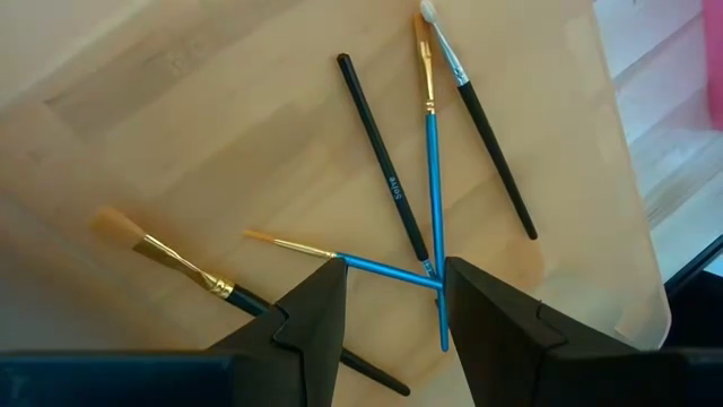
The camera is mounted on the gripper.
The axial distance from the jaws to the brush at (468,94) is 7.7cm.
